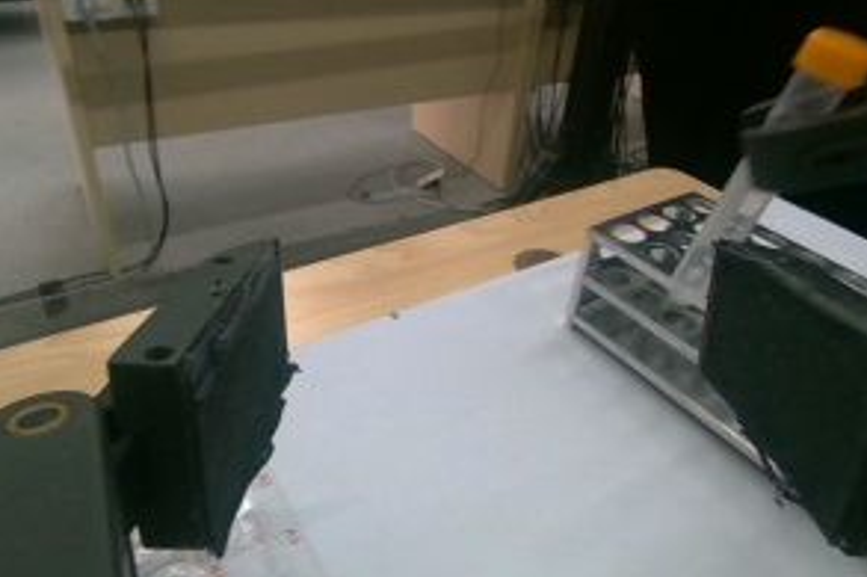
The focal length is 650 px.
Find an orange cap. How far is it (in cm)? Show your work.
Location: (835, 57)
Edge pixels: (826, 82), (846, 33)
Size in pixels = sqrt((846 - 826)^2 + (82 - 33)^2) = 53 px
Real size ≈ 1.6 cm
Depth = focal length * real size / size in pixels = 650 * 1.6 / 53 = 19.6 cm
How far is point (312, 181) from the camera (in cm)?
201.7
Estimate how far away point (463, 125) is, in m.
2.07
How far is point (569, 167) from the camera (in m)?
1.58
